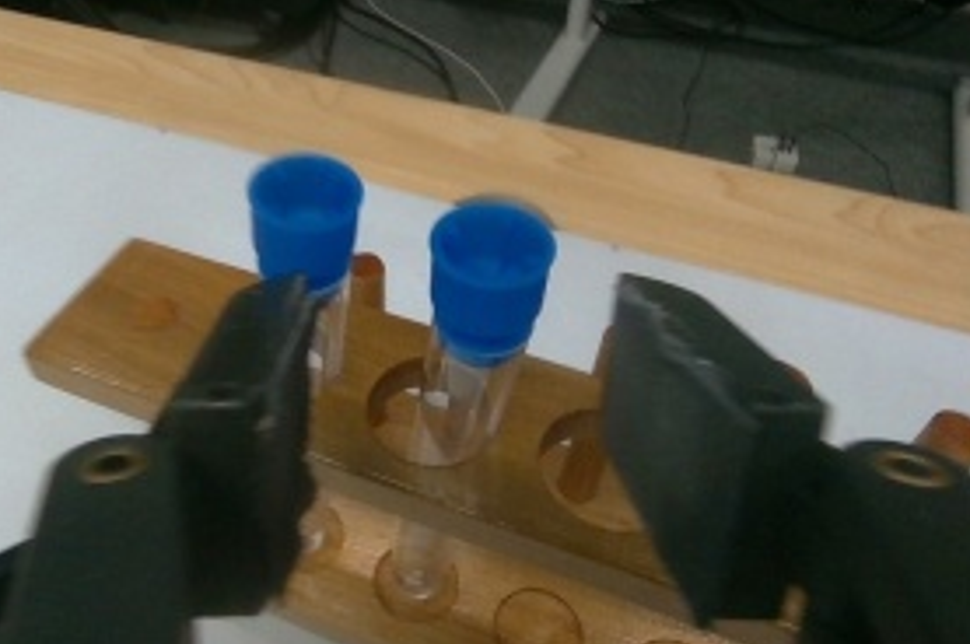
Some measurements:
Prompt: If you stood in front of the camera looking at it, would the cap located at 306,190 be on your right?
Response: yes

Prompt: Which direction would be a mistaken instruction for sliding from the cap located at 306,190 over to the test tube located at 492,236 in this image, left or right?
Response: left

